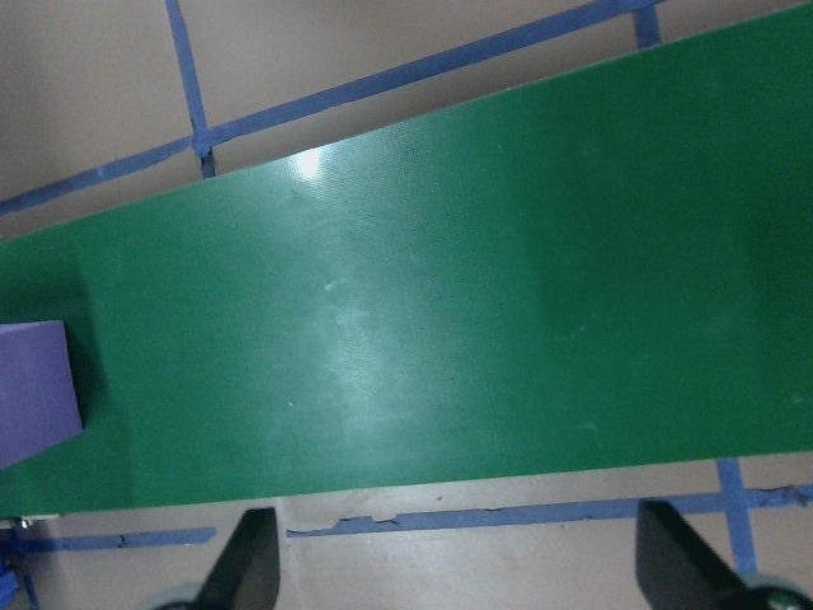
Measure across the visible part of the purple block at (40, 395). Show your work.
True size ≈ 6.4 cm
Opposite edges: (40, 322), (40, 450)
Size in the image = 450 - 322 = 128 px
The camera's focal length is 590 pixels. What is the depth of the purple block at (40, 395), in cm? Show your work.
Depth = focal length · true size / size in the image = 590 · 6.4 / 128 = 29.5 cm
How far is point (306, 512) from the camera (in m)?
0.36
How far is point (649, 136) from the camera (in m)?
0.21
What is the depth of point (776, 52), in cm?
19.7
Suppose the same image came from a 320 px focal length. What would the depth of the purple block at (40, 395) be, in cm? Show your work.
Depth = focal length · true size / size in the image = 320 · 6.4 / 128 = 16.0 cm
